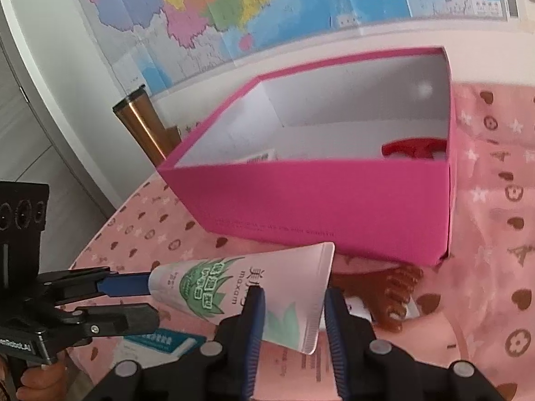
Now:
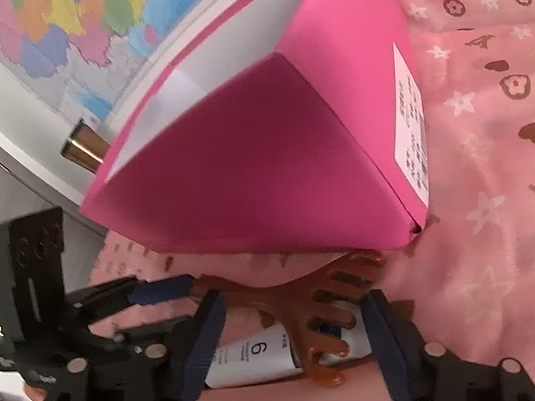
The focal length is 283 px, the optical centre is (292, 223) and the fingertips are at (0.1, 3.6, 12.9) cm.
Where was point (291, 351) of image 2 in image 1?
[368, 312]
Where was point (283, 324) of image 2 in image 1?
[361, 299]
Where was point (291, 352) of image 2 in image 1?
[368, 312]
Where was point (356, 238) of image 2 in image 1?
[402, 254]
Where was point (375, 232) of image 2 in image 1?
[418, 254]
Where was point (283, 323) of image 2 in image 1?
[362, 298]
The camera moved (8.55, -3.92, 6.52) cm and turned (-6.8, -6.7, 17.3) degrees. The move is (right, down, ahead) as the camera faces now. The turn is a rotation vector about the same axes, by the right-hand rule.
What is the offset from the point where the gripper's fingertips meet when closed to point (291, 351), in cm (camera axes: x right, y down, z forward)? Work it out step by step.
Match in image 1: (368, 312)
Lens distortion: too large to triangulate
Depth ≈ 11.6 cm
Right of the camera ≈ 0.0 cm
Down from the camera ≈ 5.7 cm
Offset = (right, down, depth) - fingertips = (0.0, 5.7, 11.6) - (0.1, 3.6, 12.9) = (-0.1, 2.1, -1.3) cm
Between the fingers? maybe
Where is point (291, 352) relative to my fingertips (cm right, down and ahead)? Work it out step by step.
Match in image 1: (368, 312)
Lens distortion: too large to triangulate
Depth ≈ 11.6 cm
Right of the camera ≈ -0.1 cm
Down from the camera ≈ 5.7 cm
Offset = (right, down, depth) - fingertips = (-0.1, 5.7, 11.6) - (0.1, 3.6, 12.9) = (-0.2, 2.1, -1.3) cm
Between the fingers? maybe
